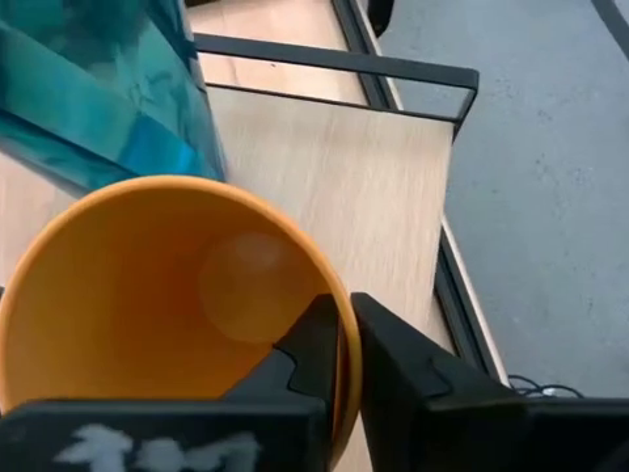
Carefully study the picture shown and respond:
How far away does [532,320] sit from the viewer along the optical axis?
113.4 cm

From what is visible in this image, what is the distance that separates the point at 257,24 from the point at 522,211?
40.91 inches

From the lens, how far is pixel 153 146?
0.14m

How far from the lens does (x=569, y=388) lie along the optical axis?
101.8 centimetres

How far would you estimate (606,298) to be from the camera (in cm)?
115.1

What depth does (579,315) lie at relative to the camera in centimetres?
113.7

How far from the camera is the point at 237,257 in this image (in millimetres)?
155

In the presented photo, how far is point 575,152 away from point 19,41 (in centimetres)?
149.4

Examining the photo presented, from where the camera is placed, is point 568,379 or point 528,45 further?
point 528,45

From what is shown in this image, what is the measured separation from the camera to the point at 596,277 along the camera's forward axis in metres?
1.17

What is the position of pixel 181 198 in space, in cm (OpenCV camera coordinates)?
(-3.3, -0.9, 10.4)

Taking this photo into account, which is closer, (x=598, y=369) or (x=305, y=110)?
(x=305, y=110)

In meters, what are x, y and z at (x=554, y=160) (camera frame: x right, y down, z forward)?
(0.719, -0.226, 1.287)

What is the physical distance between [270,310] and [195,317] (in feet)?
0.09

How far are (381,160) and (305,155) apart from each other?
0.04 m

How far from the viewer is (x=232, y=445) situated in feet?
0.12

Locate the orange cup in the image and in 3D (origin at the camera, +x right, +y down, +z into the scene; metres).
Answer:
(169, 315), at (-0.051, 0.028, 0.147)

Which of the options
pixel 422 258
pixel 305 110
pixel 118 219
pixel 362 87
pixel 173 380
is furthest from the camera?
pixel 362 87
